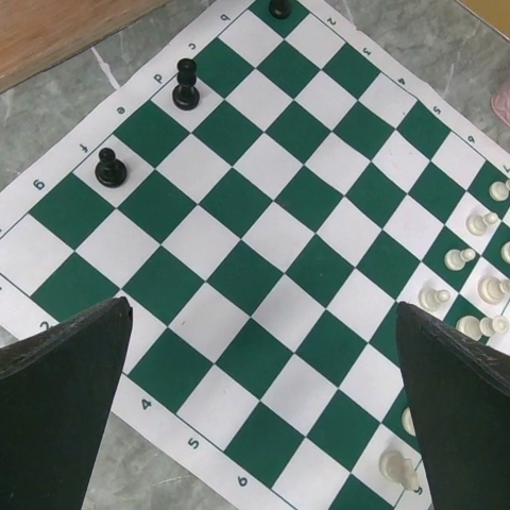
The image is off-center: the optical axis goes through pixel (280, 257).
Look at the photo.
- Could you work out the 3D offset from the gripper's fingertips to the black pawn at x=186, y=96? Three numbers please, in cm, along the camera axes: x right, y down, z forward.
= (-5.8, -12.8, 16.3)
